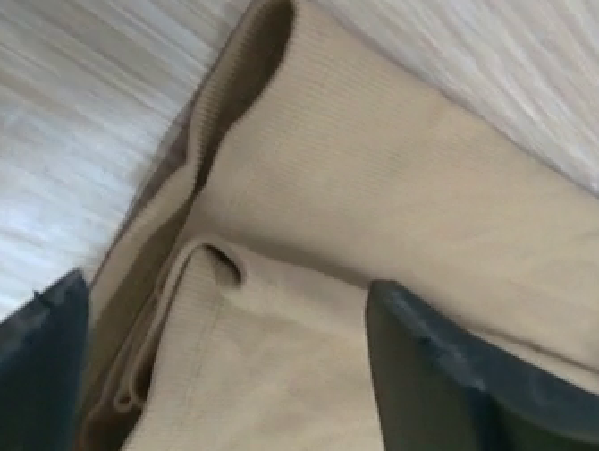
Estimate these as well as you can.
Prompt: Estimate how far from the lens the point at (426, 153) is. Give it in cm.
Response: 24.7 cm.

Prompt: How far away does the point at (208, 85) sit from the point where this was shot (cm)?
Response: 18.7 cm.

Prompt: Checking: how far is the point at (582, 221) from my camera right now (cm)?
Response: 32.1 cm.

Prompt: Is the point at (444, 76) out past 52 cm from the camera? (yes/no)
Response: No.

